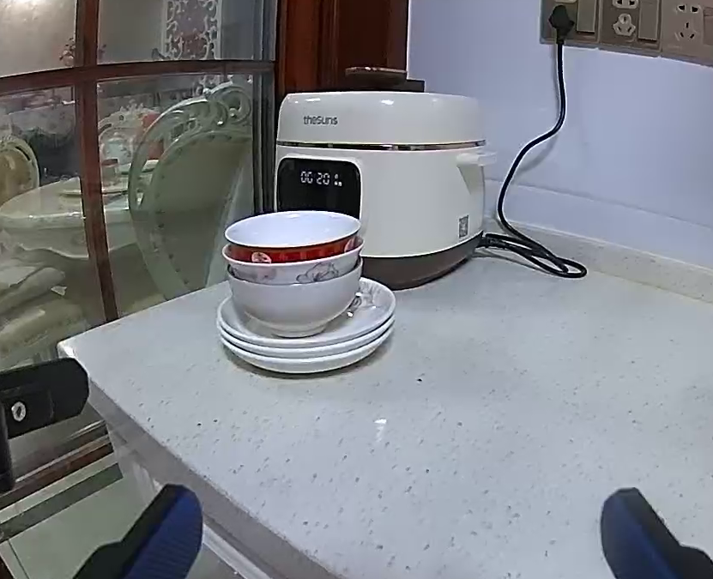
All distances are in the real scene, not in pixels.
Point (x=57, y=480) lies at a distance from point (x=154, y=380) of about 36.4 cm.
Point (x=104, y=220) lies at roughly 58.8 cm from the camera.
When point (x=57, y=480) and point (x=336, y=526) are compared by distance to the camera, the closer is point (x=336, y=526).
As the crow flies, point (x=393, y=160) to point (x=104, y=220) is 35.2 cm.
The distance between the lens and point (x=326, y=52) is 75.8 cm.
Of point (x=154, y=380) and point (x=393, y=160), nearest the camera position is point (x=154, y=380).
